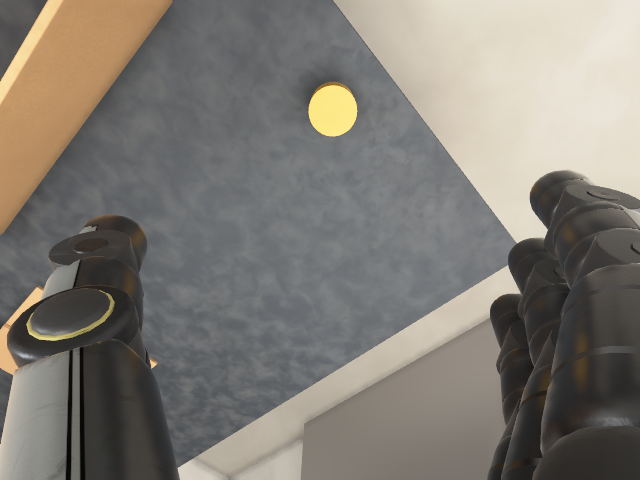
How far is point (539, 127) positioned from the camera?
1295mm

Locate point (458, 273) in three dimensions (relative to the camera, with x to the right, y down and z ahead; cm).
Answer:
(27.4, 6.6, 71.2)

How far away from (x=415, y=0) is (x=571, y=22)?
19.80 inches

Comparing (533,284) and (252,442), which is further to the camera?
(252,442)

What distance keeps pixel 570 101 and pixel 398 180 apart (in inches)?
40.90

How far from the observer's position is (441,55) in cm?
119.2

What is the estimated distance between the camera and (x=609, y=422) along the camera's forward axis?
47 millimetres

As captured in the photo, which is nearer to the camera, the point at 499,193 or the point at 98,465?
the point at 98,465

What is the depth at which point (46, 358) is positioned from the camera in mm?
82

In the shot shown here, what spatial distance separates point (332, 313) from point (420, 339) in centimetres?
118.6

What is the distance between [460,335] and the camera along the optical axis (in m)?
1.772

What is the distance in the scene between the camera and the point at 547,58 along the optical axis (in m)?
1.189

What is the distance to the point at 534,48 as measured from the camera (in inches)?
46.29

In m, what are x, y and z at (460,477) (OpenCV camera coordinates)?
(0.520, 0.880, 1.331)

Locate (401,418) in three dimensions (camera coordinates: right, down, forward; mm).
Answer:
(382, 838, 1686)

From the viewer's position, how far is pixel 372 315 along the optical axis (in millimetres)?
769

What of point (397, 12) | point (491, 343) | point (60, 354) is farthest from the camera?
point (491, 343)

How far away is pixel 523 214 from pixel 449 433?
945 mm

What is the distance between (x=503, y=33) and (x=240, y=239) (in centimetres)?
110.2

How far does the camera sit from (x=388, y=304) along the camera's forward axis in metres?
0.753

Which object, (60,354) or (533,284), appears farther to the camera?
(533,284)

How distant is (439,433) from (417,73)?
4.641 feet

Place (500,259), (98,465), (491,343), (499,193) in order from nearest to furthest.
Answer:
(98,465), (500,259), (499,193), (491,343)
